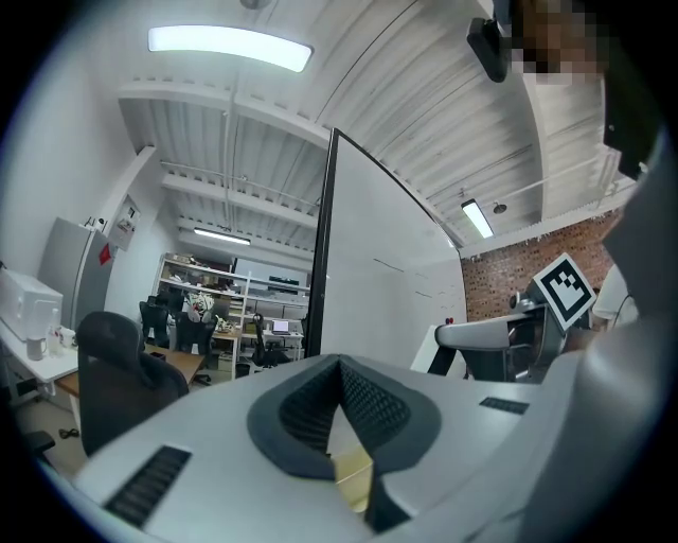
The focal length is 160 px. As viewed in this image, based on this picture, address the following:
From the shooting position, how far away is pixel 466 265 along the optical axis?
124.77 inches

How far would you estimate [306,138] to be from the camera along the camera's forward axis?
4.322 feet

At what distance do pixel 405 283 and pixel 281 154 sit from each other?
2.20 metres

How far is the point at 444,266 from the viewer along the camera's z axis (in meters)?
0.73

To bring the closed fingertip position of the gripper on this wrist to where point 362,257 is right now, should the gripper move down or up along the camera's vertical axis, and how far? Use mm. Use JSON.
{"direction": "up", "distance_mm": 79}

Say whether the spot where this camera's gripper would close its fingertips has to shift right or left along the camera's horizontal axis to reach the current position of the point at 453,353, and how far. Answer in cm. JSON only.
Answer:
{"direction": "right", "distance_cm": 12.5}

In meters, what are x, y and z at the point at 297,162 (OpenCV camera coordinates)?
(-0.565, -1.423, 1.867)

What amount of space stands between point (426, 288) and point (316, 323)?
1.441 feet

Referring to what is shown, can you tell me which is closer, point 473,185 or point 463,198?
point 473,185

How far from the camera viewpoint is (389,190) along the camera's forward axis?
496 mm

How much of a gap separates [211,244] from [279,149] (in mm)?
3447

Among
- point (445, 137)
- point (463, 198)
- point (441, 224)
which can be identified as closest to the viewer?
point (445, 137)

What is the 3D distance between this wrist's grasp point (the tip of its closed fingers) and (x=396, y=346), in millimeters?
301

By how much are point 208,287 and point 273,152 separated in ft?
11.12

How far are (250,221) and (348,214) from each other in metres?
3.72

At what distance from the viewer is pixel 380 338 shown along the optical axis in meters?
0.32

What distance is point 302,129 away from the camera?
1.23 metres

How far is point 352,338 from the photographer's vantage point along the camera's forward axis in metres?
0.27

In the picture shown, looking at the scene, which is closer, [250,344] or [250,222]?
[250,222]

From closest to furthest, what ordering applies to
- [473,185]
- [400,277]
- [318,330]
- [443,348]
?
[443,348]
[318,330]
[400,277]
[473,185]

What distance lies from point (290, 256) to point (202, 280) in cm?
249.1

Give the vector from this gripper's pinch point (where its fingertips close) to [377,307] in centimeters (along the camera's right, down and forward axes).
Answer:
(7.3, 2.7, 22.1)

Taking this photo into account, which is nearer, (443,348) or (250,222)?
(443,348)

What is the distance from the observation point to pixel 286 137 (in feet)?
4.91

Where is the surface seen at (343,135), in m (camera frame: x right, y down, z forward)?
(0.013, -0.415, 0.409)

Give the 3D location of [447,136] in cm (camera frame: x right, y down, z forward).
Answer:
(122.7, -151.4, 129.1)

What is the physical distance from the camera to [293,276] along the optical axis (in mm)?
4818
